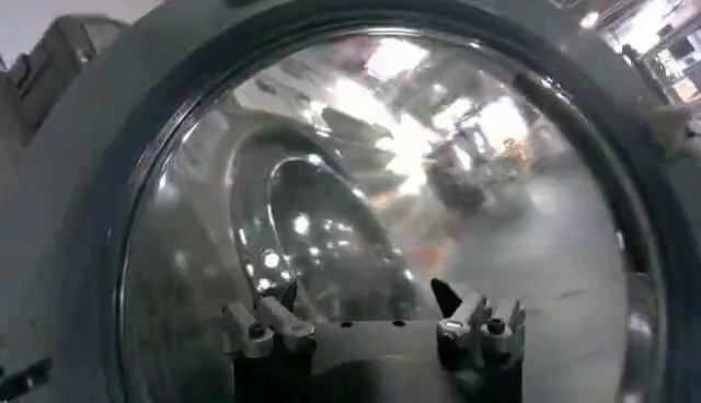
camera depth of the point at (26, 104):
39.2 cm
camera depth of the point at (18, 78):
40.2 cm
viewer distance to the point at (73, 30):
45.4 cm
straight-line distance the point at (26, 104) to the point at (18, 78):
3.8 cm
